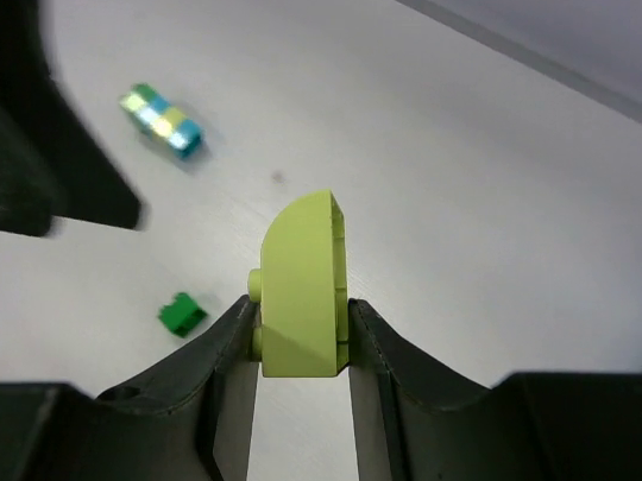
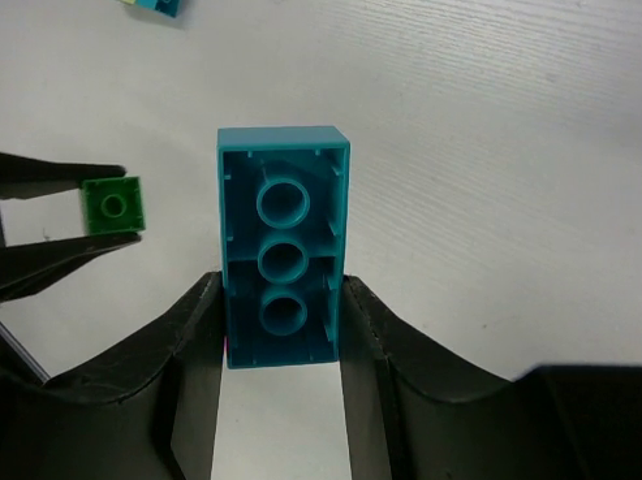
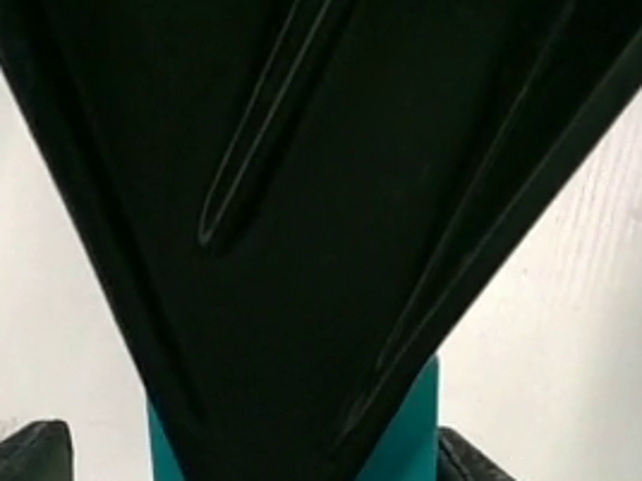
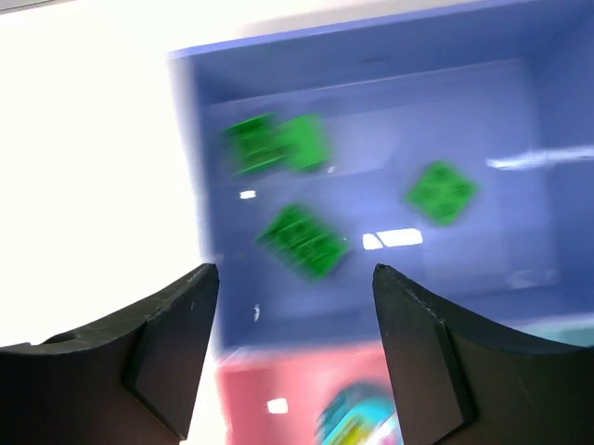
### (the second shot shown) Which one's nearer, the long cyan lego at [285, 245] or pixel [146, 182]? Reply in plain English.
Between the long cyan lego at [285, 245] and pixel [146, 182], the one closer to the camera is the long cyan lego at [285, 245].

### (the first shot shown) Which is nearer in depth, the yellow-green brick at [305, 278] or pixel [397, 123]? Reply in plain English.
When the yellow-green brick at [305, 278] and pixel [397, 123] are compared by distance to the camera, the closer is the yellow-green brick at [305, 278].

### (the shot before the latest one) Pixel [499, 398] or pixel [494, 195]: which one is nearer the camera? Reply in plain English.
Measured from the camera, the closer of pixel [499, 398] and pixel [494, 195] is pixel [494, 195].

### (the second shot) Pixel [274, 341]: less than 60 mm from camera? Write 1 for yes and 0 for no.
0

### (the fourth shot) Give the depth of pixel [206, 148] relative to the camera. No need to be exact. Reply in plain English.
The range from the camera to pixel [206, 148] is 212 mm.

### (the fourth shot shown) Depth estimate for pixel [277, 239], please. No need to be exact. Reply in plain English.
The camera sees pixel [277, 239] at a depth of 240 mm.

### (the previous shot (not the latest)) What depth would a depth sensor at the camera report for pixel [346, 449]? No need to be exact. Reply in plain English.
The distance between the lens and pixel [346, 449] is 91 mm.

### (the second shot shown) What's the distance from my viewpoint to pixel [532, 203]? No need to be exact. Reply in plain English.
The distance from the camera to pixel [532, 203] comes out to 285 mm.

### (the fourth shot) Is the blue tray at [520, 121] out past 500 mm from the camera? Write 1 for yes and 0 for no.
0

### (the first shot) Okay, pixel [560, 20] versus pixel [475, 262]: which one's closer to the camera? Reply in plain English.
Looking at pixel [560, 20] and pixel [475, 262], the camera sits closer to pixel [475, 262].

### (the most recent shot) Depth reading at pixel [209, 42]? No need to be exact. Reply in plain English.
The depth of pixel [209, 42] is 271 mm.

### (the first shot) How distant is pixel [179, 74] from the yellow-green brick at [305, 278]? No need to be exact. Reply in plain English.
The yellow-green brick at [305, 278] and pixel [179, 74] are 464 mm apart.

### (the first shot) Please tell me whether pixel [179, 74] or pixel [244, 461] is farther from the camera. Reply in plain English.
Seen from the camera, of pixel [179, 74] and pixel [244, 461] the further one is pixel [179, 74].

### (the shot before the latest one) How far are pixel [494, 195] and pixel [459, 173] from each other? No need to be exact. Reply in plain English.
A straight line from pixel [494, 195] to pixel [459, 173] would be 4 mm long.

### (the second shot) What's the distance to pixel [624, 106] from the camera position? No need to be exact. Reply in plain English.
The distance from the camera to pixel [624, 106] is 260 mm.

